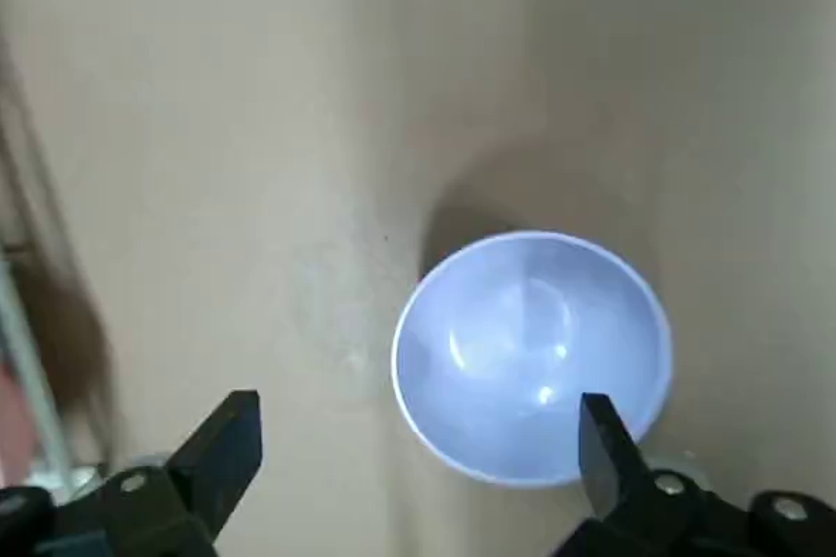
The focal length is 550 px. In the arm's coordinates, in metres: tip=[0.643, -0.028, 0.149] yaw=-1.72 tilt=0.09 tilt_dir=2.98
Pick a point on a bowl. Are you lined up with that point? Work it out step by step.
Bowl: pixel (527, 321)
Spot straight below the gripper: (440, 272)
Offset right in the picture ~ 0.046 m
Offset up in the picture ~ -0.033 m
Picture right, in the arm's axes = (cos(yaw), sin(yaw)) = (cos(-1.72), sin(-1.72)) = (-0.149, -0.989)
Picture up, in the arm's axes = (-sin(yaw), cos(yaw)) = (0.989, -0.149)
Move = offset right * picture right + offset up * picture up = 0.046 * (-0.149, -0.989) + (-0.033) * (0.989, -0.149) = (-0.039, -0.041) m
New position = tip + move = (0.643, -0.028) + (-0.039, -0.041) = (0.604, -0.069) m
Distance to move = sqrt((-0.039)**2 + (-0.041)**2) = 0.057 m
Lined up (within 0.02 m)? 0.057 >= 0.02, so no
